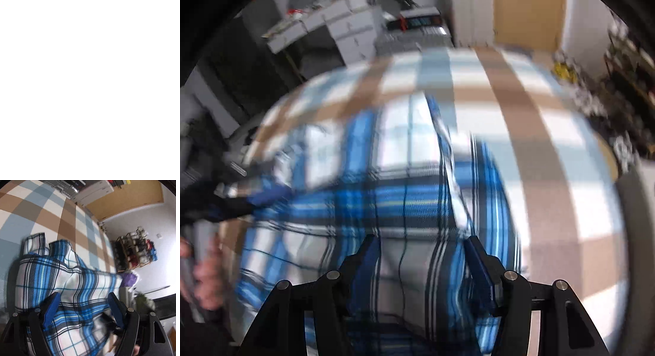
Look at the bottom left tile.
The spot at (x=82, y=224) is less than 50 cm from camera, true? Yes
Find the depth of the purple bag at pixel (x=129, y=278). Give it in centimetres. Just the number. 115.4
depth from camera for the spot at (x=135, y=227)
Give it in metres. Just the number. 1.563
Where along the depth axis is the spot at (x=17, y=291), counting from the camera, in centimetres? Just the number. 6.3
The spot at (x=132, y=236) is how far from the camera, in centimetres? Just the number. 124.7
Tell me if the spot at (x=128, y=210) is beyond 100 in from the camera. No
